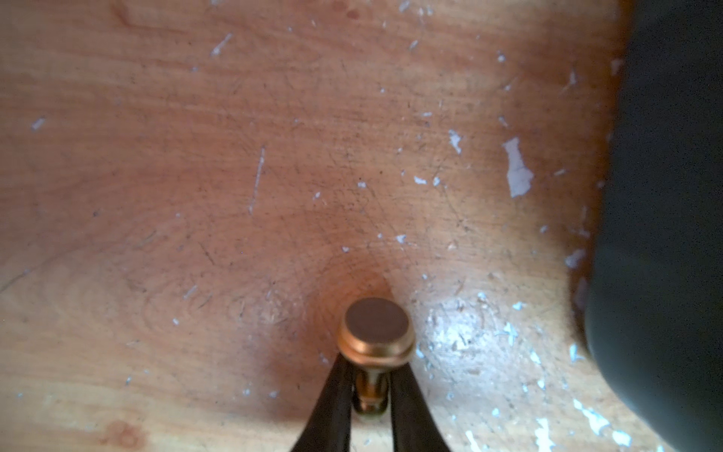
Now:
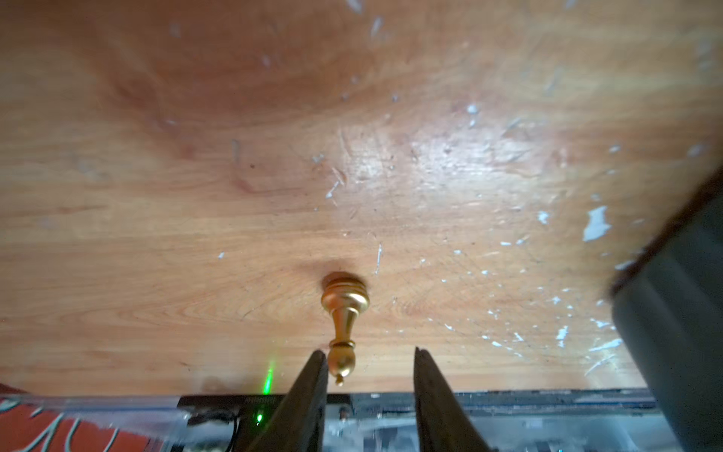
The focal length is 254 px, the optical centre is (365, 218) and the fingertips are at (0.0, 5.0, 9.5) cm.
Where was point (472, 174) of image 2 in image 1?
[372, 57]
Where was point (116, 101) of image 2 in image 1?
out of view
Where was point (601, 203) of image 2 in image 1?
[511, 132]
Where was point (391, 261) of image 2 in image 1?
[273, 187]
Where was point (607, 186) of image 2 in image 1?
[511, 107]
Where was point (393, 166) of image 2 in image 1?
[292, 27]
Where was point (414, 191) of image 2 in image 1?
[311, 67]
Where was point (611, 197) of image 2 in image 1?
[519, 125]
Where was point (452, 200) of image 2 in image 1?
[353, 91]
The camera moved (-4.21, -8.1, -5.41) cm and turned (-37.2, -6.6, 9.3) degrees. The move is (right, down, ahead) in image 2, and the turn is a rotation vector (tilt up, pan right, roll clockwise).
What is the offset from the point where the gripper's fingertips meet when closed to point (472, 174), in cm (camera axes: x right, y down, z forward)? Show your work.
Same point in image 1: (372, 57)
Lens distortion: small
Without the rotation = (372, 57) rotated by (37.2, 6.6, -9.3) degrees = (343, -467)
Shift in y = -467 − 174 = -641 px
Pixels from centre = -467 − 218 = -685 px
Depth = (focal length × move down − pixels from centre × move ahead) / shift = (254 × (-8.1) − (-685) × (-5.41)) / (-641) = (-2057.4 − 3705.85) / (-641) = -5763.25 / (-641) = 9.0 cm
Right of the camera = (x − centre x) × depth / focal length = (472 − 365) × 9.0 / 254 = 3.8 cm
Down from the camera = (y − centre y) × depth / focal length = (174 − 218) × 9.0 / 254 = -1.6 cm
From the fingertips = (right, down, depth) − fingertips = (3.8, -1.6, 9.0) − (0.0, 5.0, 9.5) = (3.8, -6.6, -0.5) cm
Would the fingertips close on that exact spot? no
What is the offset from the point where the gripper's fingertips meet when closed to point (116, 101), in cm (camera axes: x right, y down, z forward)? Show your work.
Same point in image 1: out of view, so can't triangulate
Depth by eye ≈ 7.6 cm
Right of the camera ≈ -7.5 cm
Down from the camera ≈ -3.3 cm
From the fingertips = (right, down, depth) − fingertips = (-7.5, -3.3, 7.6) − (0.0, 5.0, 9.5) = (-7.5, -8.3, -1.9) cm
Would the fingertips close on that exact spot? no
